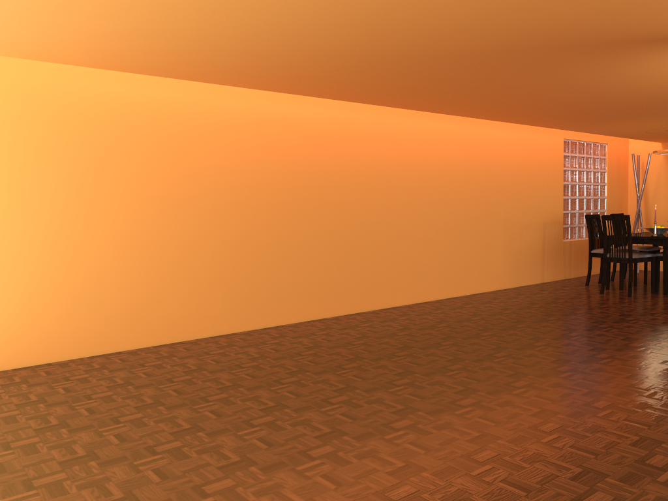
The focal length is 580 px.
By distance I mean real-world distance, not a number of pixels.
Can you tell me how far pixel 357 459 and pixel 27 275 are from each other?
2.42m

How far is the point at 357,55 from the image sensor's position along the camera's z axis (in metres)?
3.08

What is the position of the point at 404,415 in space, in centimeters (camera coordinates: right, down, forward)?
(30, 72, 251)

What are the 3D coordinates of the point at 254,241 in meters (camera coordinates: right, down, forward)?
(-0.60, -0.07, 4.40)

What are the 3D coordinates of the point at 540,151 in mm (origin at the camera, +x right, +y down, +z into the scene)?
(2392, -1145, 6701)

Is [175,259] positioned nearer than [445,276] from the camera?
Yes

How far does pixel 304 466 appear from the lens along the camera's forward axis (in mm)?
2025

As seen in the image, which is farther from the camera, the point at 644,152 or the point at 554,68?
the point at 644,152

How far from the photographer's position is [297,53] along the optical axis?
3.02 meters

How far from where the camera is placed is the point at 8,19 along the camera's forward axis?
241 centimetres

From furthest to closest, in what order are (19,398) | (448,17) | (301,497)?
(19,398) → (448,17) → (301,497)

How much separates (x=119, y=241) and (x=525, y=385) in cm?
262

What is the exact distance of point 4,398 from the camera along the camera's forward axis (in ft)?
9.40

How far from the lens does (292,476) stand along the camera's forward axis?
1952mm

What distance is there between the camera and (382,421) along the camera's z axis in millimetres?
2442

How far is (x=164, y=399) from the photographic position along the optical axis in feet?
9.16

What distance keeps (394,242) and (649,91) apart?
7.62ft

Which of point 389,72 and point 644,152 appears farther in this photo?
point 644,152

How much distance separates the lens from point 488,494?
1.80 meters

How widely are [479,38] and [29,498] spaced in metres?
2.66

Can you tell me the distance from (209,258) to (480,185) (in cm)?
315

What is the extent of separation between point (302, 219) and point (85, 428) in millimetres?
2561

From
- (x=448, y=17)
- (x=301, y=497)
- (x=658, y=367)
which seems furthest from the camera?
(x=658, y=367)
